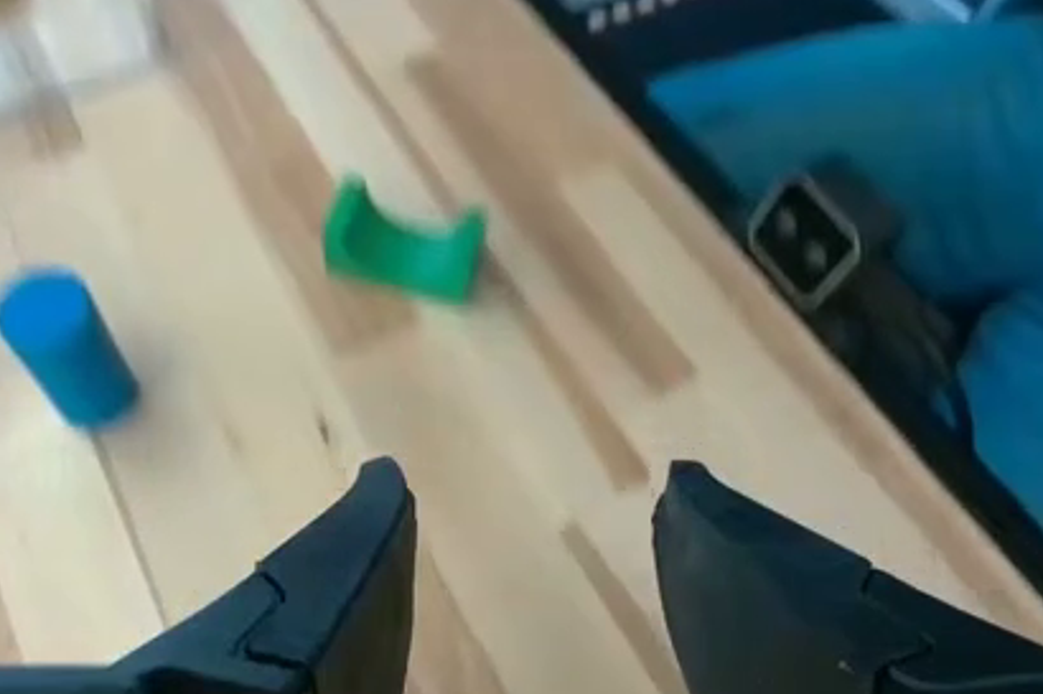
Looking at this image, is the blue cylinder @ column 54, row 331 too wide for a gripper whose fingers open to 5.5 centimetres?

No.

right or left: to end up in the horizontal centre of the frame, which way does the blue cylinder move?

Right.

